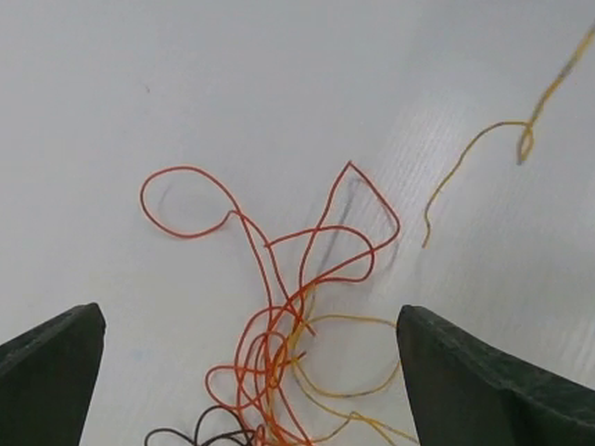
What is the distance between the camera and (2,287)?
0.364 m

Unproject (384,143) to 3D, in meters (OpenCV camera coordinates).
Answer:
(0.055, -0.050, 0.354)

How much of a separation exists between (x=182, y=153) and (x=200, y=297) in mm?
102

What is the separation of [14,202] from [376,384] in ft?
0.925

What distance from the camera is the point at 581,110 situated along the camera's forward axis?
0.341 meters

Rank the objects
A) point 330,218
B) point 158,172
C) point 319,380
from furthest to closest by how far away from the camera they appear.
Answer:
1. point 158,172
2. point 330,218
3. point 319,380

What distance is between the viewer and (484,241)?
1.069 ft

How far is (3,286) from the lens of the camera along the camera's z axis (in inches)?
14.35

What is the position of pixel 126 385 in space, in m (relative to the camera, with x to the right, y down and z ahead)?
(-0.108, 0.103, 0.331)

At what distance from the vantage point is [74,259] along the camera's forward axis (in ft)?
1.188

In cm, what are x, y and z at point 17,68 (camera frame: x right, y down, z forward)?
(-21.8, -12.0, 41.7)

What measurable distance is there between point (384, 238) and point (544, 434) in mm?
264

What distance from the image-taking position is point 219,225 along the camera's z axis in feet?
1.156

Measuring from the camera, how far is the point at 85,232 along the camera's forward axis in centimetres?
36.7

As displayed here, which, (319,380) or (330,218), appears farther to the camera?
(330,218)

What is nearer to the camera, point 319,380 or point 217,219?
point 319,380

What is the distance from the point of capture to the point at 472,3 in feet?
1.225

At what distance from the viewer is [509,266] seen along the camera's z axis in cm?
32.0

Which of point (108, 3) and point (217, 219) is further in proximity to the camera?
point (108, 3)

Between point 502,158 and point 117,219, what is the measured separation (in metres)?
0.252

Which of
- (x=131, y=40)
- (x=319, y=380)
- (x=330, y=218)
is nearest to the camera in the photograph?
(x=319, y=380)

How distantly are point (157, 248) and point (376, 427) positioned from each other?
17.8cm

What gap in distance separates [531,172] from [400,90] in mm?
97
